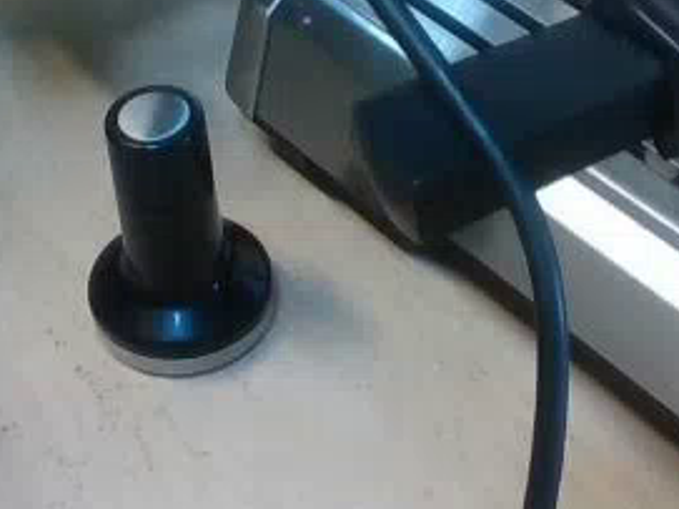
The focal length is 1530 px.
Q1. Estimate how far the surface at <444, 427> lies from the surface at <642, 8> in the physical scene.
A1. roughly 0.168 meters

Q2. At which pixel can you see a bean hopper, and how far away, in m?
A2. I can't see the bean hopper here.

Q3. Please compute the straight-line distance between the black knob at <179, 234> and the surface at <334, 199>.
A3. roughly 0.072 meters

